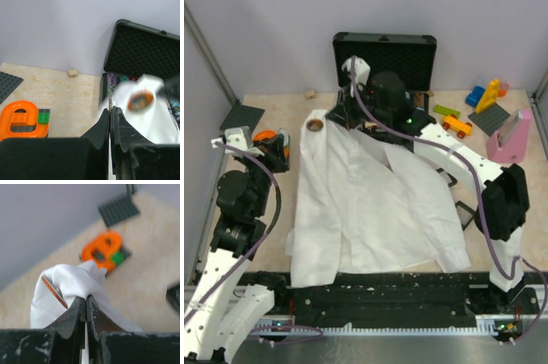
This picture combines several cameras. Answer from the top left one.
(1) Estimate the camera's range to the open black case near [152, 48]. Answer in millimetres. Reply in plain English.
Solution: Somewhere near 567 mm.
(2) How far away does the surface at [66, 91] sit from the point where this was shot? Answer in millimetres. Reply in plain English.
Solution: Depth: 626 mm.
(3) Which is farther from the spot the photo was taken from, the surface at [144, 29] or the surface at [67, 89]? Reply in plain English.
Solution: It's the surface at [67, 89].
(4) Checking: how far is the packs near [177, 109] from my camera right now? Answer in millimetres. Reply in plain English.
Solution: About 564 mm from the camera.
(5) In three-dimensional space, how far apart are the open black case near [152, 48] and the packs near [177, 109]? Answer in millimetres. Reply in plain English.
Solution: approx 245 mm
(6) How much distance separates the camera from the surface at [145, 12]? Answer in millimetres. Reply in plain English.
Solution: Looks like 532 mm.
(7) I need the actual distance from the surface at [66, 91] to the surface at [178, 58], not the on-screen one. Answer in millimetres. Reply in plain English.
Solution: About 446 mm apart.
